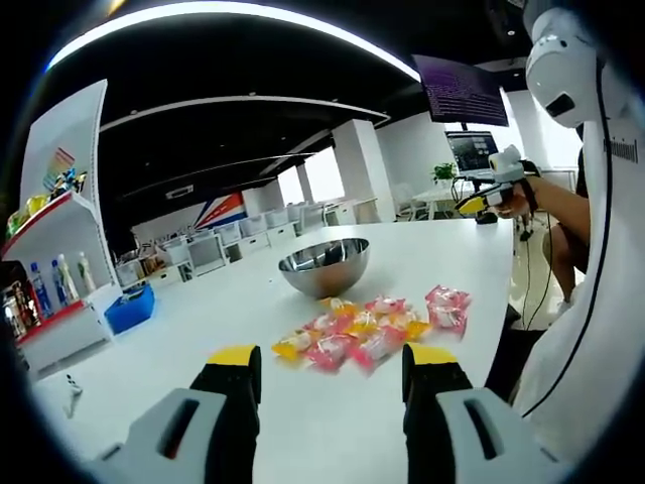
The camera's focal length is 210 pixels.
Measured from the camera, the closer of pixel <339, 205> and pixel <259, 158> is pixel <339, 205>.
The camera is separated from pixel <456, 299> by 0.9 ft.
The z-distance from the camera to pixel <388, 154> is 16.0 ft.
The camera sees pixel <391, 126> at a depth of 14.9 ft.
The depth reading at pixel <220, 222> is 18.3 ft.
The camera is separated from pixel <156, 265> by 6.0 ft.
